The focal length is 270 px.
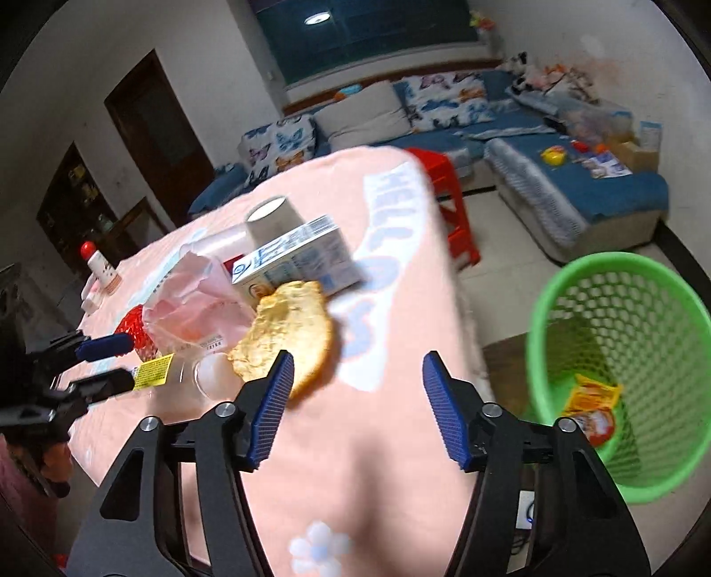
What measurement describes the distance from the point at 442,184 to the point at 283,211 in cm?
77.2

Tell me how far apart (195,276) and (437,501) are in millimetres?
266

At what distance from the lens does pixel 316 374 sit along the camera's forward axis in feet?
0.70

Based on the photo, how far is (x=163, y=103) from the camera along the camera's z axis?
1.66 meters

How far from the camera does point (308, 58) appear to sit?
6.644ft

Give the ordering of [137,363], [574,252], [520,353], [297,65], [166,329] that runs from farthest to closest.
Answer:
[297,65] > [574,252] > [520,353] > [137,363] > [166,329]

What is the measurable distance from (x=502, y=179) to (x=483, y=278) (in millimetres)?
613

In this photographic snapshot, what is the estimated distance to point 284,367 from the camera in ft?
0.34

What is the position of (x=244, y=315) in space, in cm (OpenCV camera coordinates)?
(-10.7, 2.8, 24.0)

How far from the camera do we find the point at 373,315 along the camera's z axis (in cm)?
23.9

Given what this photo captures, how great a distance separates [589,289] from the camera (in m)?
0.23

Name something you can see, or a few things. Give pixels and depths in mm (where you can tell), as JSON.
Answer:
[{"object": "green basket", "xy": [622, 319]}, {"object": "red-and-yellow snack packet", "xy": [591, 405]}, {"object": "blue sofa", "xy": [578, 195], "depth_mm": 714}]

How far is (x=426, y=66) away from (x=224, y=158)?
198.7 cm

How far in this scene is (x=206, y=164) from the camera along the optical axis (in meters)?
2.14

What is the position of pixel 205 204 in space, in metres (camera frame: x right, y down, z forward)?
(-0.981, -0.522, 1.503)

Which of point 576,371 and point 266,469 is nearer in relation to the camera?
point 266,469

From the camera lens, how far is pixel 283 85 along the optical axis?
6.936 feet

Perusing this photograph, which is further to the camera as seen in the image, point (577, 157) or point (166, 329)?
point (577, 157)
